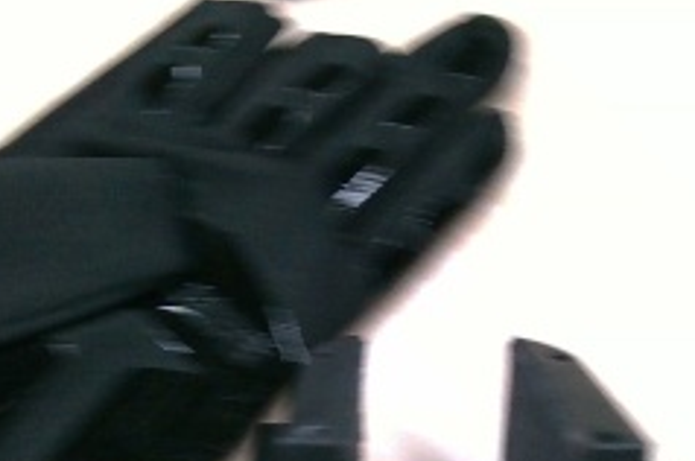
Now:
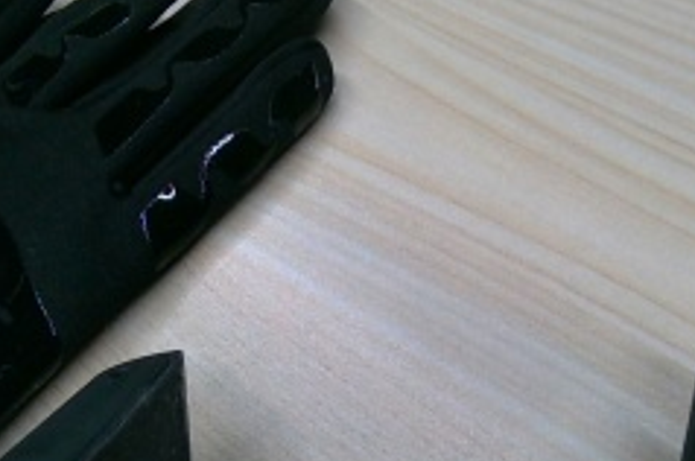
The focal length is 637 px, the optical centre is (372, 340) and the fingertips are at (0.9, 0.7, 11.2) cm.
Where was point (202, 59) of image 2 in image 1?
[407, 124]
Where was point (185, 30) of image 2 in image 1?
[391, 94]
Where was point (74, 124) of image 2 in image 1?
[301, 171]
